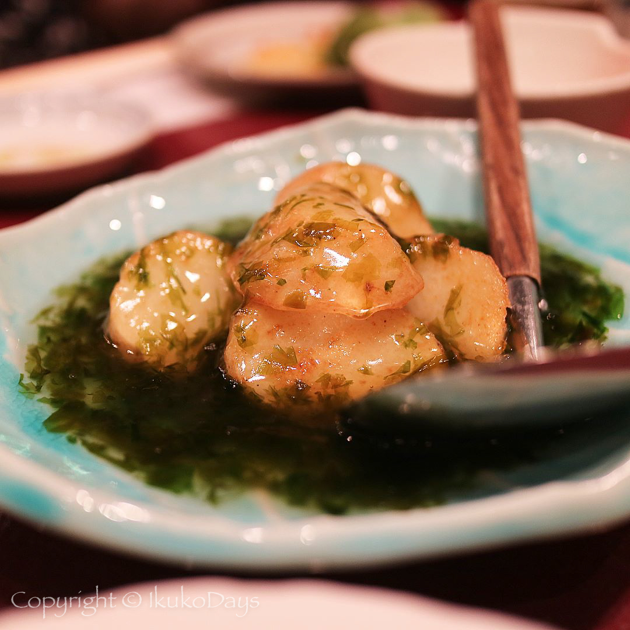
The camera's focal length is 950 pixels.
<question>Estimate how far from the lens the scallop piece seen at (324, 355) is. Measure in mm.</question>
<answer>211</answer>
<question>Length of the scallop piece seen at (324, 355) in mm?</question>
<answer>48</answer>
